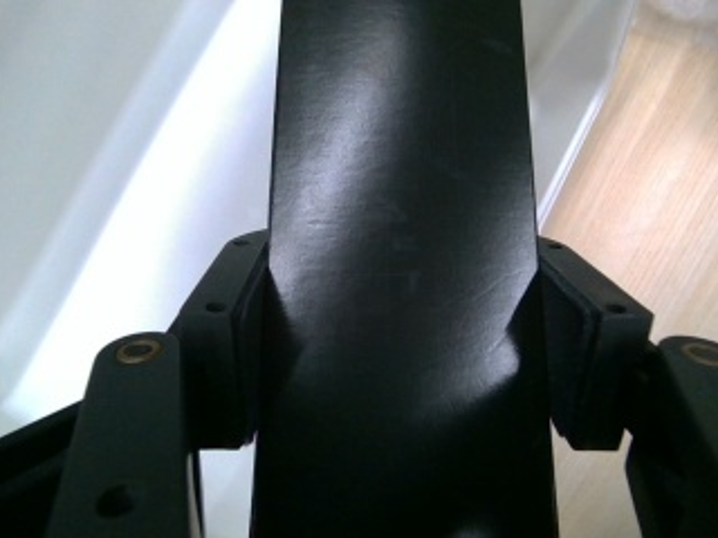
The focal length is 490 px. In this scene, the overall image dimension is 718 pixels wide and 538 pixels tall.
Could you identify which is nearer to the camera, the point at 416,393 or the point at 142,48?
the point at 416,393

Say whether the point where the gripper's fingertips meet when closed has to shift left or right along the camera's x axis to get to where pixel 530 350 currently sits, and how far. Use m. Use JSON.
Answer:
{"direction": "right", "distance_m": 0.022}

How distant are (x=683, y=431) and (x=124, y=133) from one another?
0.839 ft

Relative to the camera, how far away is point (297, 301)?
92mm

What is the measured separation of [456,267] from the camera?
9.3 cm

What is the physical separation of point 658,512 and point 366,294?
0.183ft

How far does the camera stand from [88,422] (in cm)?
5.9

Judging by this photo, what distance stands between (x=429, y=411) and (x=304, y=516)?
0.029 meters

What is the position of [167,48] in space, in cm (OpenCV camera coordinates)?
(-9.6, -11.1, 24.3)

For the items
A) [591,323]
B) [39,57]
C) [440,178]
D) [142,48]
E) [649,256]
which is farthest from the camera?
[142,48]

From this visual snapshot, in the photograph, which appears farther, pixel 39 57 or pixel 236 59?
pixel 236 59

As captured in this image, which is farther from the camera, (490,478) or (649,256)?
(649,256)

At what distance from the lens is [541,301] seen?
0.092m

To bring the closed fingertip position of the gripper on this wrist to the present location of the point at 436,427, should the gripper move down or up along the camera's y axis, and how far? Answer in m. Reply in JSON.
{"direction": "down", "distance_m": 0.026}

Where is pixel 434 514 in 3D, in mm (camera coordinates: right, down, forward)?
(13, 43, 84)

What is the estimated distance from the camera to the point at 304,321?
9.1cm

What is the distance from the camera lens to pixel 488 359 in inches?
3.53

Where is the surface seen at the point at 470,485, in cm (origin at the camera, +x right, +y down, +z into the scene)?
(2.0, 3.8, 8.5)

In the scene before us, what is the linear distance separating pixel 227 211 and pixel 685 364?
202mm

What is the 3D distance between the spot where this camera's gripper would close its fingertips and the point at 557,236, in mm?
134

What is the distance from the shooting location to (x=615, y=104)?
22.3 cm

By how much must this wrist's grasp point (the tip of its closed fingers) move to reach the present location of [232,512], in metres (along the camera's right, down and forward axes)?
(-0.067, 0.107, 0.105)

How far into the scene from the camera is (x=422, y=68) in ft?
0.335

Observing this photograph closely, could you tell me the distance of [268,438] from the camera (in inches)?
3.44

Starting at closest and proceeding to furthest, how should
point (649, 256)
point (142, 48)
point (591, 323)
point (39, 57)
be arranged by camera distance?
point (591, 323) < point (39, 57) < point (649, 256) < point (142, 48)

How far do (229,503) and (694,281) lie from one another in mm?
227
